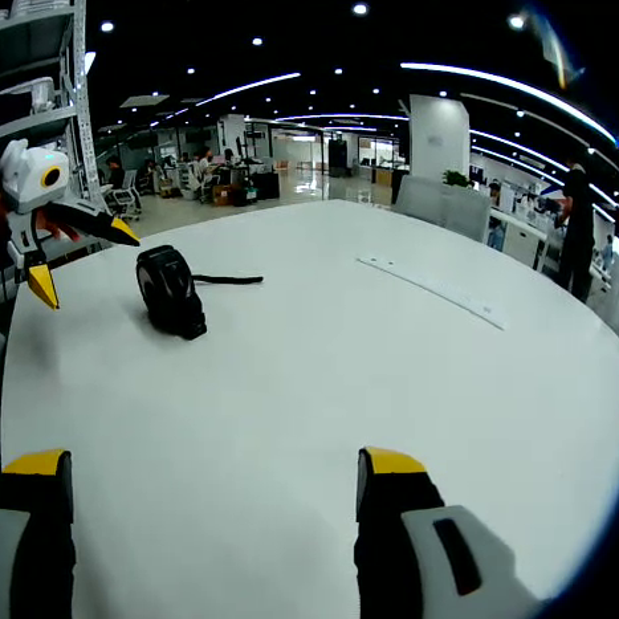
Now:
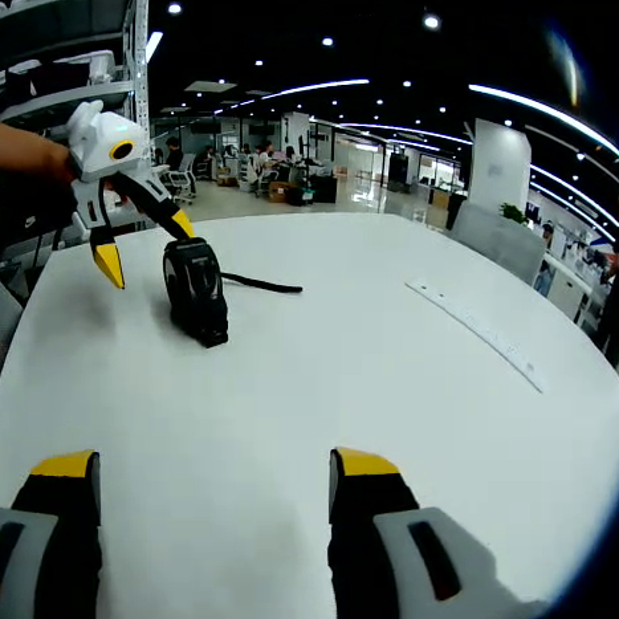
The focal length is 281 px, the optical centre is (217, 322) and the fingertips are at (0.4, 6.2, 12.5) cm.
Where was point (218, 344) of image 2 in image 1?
[199, 336]
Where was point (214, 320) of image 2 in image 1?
[191, 314]
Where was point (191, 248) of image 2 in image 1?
[162, 255]
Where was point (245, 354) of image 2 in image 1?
[224, 341]
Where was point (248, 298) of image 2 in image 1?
[215, 294]
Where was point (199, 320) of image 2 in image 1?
[178, 316]
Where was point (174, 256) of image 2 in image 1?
[148, 264]
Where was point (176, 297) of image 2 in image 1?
[153, 301]
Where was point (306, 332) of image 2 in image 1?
[274, 314]
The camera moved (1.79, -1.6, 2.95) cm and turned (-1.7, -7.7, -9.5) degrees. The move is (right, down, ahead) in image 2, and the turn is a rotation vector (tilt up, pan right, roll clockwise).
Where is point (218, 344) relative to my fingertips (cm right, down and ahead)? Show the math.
In image 1: (199, 336)
Lens distortion: small
Without the rotation = (199, 336) rotated by (1.7, 7.7, 9.5) degrees = (235, 328)
Parallax in x = 235 - 218 = 17 px
Pixels from centre = 235 - 217 = 18 px
Depth = (focal length * move right - pixels from centre * move ahead) / parallax = (281 * 1.79 - 18 * 2.95) / 17 = (502.99 - 53.1) / 17 = 449.89 / 17 = 26.5 cm
Right of the camera = (x - centre x) * depth / focal length = (218 - 217) * 26.5 / 281 = 0.1 cm
Down from the camera = (y - centre y) * depth / focal length = (344 - 322) * 26.5 / 281 = 2.1 cm
Offset = (right, down, depth) - fingertips = (0.1, 2.1, 26.5) - (0.4, 6.2, 12.5) = (-0.3, -4.1, 14.0) cm
Between the fingers? no
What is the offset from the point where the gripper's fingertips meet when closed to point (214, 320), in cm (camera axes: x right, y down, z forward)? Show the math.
In image 1: (191, 314)
Lens distortion: small
Without the rotation = (191, 314) rotated by (1.7, 7.7, 9.5) degrees = (231, 305)
Parallax in x = 231 - 214 = 17 px
Pixels from centre = 231 - 217 = 14 px
Depth = (focal length * move right - pixels from centre * move ahead) / parallax = (281 * 1.79 - 14 * 2.95) / 17 = (502.99 - 41.3) / 17 = 461.69 / 17 = 27.2 cm
Right of the camera = (x - centre x) * depth / focal length = (214 - 217) * 27.2 / 281 = -0.3 cm
Down from the camera = (y - centre y) * depth / focal length = (320 - 322) * 27.2 / 281 = -0.2 cm
Offset = (right, down, depth) - fingertips = (-0.3, -0.2, 27.2) - (0.4, 6.2, 12.5) = (-0.7, -6.4, 14.7) cm
Between the fingers? no
